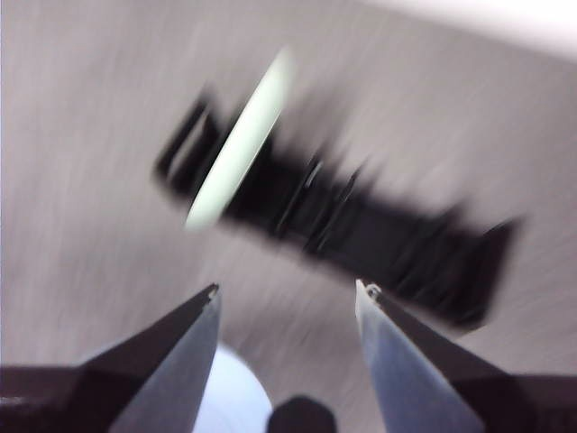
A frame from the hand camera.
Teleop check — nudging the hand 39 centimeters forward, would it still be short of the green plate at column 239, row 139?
no
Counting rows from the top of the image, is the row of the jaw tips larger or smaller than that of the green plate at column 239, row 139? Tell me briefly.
The row number is larger for the jaw tips.
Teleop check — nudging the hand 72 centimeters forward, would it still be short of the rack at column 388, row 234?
no
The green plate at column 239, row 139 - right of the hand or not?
no
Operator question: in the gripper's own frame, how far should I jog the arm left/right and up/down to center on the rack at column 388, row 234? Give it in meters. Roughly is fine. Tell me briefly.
It's 0.12 meters right and 0.13 meters down.
